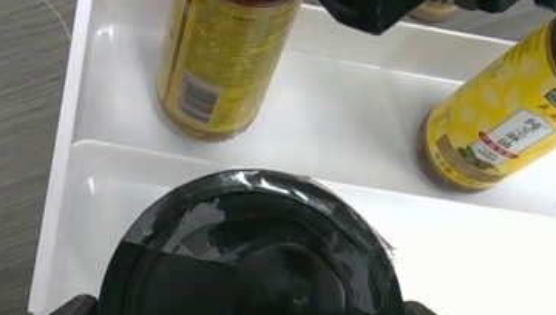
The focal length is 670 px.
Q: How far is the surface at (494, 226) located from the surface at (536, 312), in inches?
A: 1.8
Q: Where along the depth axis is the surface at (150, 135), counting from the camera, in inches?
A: 11.3
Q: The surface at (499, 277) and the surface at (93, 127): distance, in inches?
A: 7.4
